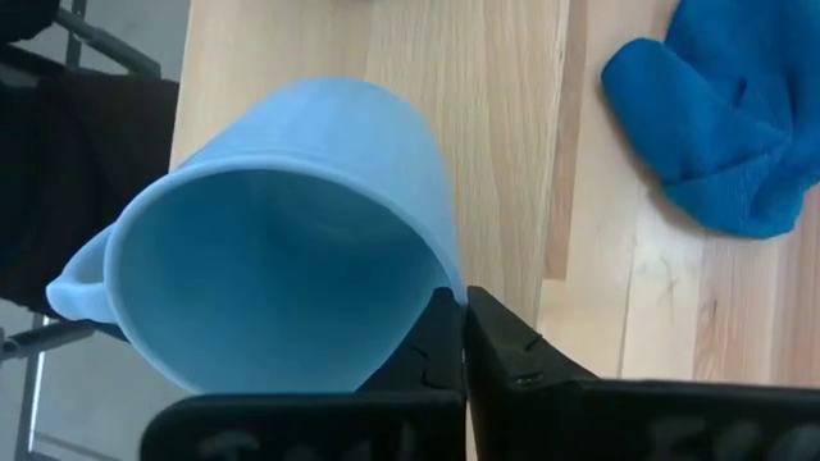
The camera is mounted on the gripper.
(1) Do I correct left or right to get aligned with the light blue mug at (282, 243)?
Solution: Looks like left.
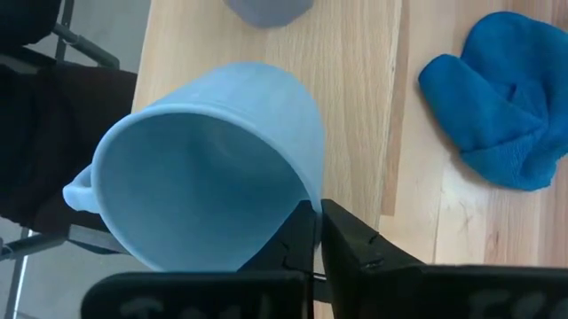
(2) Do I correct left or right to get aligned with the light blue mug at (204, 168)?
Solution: Looks like left.
